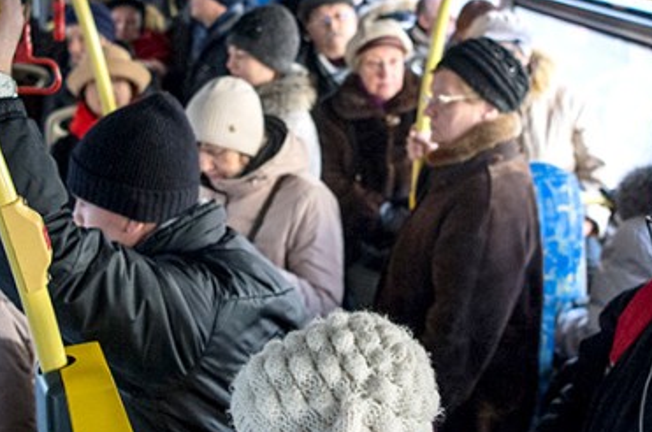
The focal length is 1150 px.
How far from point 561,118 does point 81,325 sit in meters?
2.77

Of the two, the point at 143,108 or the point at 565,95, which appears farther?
the point at 565,95

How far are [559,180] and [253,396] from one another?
170 centimetres

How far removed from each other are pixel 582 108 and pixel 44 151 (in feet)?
9.76

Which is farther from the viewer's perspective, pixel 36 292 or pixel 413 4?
pixel 413 4

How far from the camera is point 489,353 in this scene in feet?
9.00

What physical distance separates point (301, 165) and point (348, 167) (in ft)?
2.77

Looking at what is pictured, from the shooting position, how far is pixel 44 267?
1295 millimetres

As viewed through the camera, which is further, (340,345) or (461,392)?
(461,392)

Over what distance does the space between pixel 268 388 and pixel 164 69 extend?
16.3 feet

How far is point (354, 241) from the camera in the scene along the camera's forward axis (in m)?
4.16

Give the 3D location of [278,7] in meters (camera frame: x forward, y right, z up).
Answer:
(4.72, -0.19, 0.85)

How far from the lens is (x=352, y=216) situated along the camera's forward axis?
13.8ft

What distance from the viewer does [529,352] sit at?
9.33 feet

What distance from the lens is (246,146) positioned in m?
3.34

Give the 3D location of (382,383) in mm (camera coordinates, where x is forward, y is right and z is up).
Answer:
(1446, 71, -211)

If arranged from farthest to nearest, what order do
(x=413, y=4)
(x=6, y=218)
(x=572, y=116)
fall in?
1. (x=413, y=4)
2. (x=572, y=116)
3. (x=6, y=218)

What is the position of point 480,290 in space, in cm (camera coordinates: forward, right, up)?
(272, 36, -18)

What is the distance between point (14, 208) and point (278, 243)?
2.09 meters

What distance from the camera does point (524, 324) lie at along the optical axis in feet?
9.27

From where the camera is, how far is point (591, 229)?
3.82m

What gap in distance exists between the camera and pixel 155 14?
6.83 meters

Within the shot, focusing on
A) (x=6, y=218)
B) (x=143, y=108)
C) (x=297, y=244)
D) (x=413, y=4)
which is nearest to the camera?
(x=6, y=218)
